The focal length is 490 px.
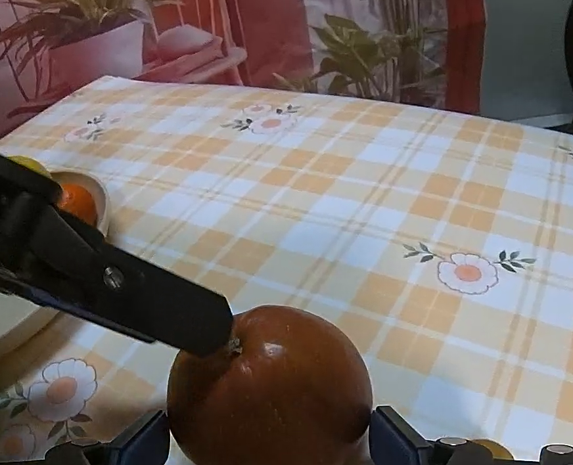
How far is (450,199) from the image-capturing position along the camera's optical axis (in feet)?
0.945

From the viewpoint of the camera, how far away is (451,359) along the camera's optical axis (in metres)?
0.197

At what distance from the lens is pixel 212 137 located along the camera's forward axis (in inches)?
15.95

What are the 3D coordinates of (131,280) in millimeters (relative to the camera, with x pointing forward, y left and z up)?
(116, 38, -11)

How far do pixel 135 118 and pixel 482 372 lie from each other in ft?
1.360

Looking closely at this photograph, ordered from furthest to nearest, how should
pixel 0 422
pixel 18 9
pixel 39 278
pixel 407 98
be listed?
pixel 407 98 → pixel 18 9 → pixel 0 422 → pixel 39 278

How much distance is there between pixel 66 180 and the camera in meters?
0.338

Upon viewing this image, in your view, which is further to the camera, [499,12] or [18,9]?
[499,12]

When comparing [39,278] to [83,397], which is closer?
[39,278]

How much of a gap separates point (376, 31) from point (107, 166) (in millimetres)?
604

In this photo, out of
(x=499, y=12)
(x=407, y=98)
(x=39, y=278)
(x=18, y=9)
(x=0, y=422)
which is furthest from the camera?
(x=499, y=12)

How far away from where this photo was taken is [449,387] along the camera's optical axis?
0.185m

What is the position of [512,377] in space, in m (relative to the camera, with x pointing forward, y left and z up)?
(0.183, -0.095, -0.058)

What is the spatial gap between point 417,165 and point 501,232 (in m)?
0.086

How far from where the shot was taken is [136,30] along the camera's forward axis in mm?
663

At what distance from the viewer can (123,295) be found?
0.115 metres

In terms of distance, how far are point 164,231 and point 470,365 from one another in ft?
0.657

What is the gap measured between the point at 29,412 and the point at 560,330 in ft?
0.844

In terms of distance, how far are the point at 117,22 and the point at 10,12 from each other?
162mm

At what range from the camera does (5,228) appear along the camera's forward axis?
0.082 metres

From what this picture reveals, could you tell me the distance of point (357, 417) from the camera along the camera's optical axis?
12.5 centimetres

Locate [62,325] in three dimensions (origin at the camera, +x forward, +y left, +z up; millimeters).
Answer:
(251, 125, -49)

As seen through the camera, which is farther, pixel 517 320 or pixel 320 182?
pixel 320 182
